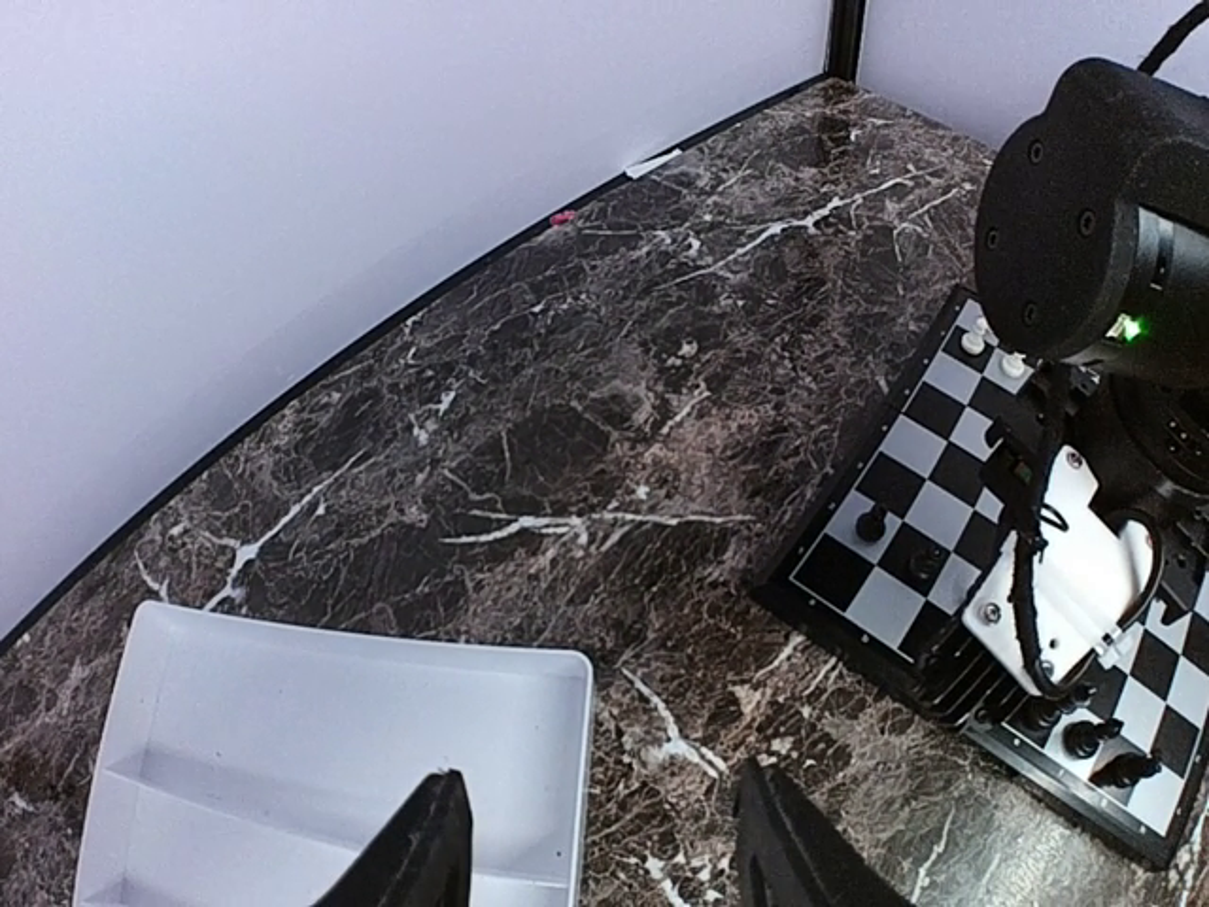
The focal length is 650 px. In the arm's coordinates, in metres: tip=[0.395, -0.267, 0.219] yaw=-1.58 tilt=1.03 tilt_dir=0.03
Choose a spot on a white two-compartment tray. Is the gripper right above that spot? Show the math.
White two-compartment tray: pixel (261, 745)
Where the gripper would land: (637, 835)
Error right in the image ≈ -0.196 m
Error up in the image ≈ 0.034 m
Image right, in the arm's axes = (cos(yaw), sin(yaw)) = (cos(-1.58), sin(-1.58)) = (-0.009, -1.000)
Image up, in the arm's axes = (-sin(yaw), cos(yaw)) = (1.000, -0.009)
Move = error right × image right + error up × image up = -0.196 × (-0.009, -1.000) + 0.034 × (1.000, -0.009) = (0.036, 0.196) m
New position = tip + move = (0.395, -0.267) + (0.036, 0.196) = (0.431, -0.071) m
Length of the move = √(0.036² + 0.196²) = 0.199 m
Lined up (within 0.02 m)? 0.199 ≥ 0.02, so no
